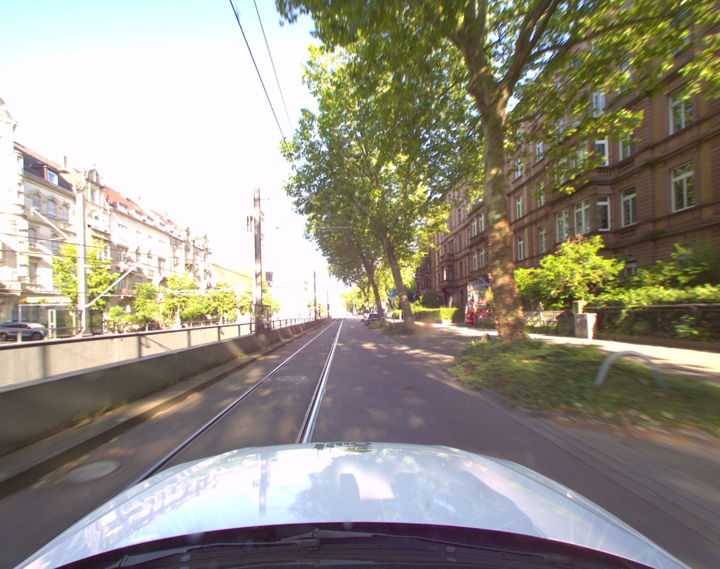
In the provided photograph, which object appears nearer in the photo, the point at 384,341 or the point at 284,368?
the point at 284,368

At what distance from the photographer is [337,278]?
65.0 m

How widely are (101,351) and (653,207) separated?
28.3 metres

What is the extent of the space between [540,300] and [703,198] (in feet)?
25.2

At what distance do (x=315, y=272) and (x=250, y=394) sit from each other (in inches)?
1546

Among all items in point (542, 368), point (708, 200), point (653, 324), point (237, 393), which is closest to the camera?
point (542, 368)

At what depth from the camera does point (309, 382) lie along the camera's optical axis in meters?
7.49

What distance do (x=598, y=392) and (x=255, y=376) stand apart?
22.5ft

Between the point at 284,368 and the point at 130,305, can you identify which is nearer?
the point at 284,368

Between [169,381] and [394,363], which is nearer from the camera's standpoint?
[169,381]

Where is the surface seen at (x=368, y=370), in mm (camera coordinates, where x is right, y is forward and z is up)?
(192, 9130, -2243)

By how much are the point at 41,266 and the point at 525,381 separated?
44609 mm

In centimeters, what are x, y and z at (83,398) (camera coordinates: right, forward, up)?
(-379, 443, -153)

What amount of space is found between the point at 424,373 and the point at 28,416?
7.32 meters

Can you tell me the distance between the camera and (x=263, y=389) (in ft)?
22.5

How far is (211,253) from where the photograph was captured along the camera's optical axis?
3083 inches

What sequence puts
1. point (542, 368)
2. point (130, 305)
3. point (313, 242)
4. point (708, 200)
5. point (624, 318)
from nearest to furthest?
point (542, 368) → point (624, 318) → point (708, 200) → point (313, 242) → point (130, 305)

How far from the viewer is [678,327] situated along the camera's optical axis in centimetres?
1098

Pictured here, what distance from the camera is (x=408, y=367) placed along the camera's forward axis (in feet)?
31.6

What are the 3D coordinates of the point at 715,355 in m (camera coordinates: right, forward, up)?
(8.80, 9.20, -1.77)

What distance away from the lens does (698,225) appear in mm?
16841

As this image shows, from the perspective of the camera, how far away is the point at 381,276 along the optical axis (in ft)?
197

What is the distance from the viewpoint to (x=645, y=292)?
43.3 feet
